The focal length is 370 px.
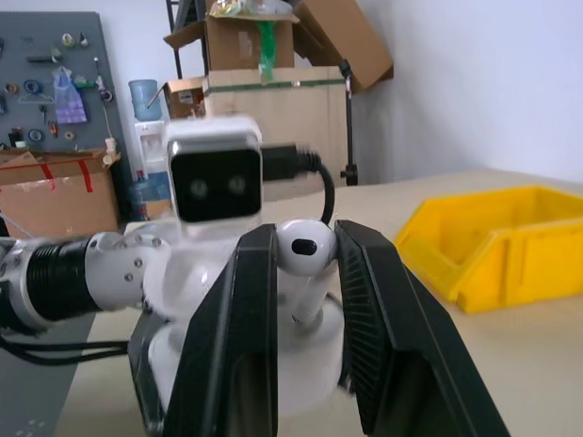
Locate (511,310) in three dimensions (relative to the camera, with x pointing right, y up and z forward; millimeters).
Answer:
(198, -83, 334)

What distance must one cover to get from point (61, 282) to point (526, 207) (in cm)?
48.3

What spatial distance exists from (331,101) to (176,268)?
1.087 metres

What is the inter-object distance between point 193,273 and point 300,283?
0.232 ft

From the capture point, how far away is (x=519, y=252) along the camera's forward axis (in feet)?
1.024

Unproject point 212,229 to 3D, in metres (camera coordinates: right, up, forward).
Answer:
(-0.034, -0.005, 0.162)

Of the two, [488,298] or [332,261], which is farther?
[488,298]

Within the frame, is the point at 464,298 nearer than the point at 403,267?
No

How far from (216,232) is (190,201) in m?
0.019

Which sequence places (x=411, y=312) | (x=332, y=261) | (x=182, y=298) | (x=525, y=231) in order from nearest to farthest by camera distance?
(x=411, y=312) < (x=332, y=261) < (x=182, y=298) < (x=525, y=231)

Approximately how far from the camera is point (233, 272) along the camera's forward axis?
7.1 cm

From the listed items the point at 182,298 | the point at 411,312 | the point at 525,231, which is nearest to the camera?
the point at 411,312

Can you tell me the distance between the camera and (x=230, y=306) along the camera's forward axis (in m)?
0.064

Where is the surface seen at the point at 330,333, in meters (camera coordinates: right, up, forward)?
(0.013, -0.039, 0.124)

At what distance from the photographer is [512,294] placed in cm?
32.8

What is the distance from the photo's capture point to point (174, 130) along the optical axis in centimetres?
14.8

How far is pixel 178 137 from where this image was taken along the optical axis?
14.5 centimetres

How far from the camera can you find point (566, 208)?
43.3cm

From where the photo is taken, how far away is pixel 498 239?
302mm

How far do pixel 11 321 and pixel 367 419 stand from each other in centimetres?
25.4

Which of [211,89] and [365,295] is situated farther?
[211,89]

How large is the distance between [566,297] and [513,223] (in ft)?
0.405

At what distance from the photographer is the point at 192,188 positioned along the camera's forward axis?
0.152 meters
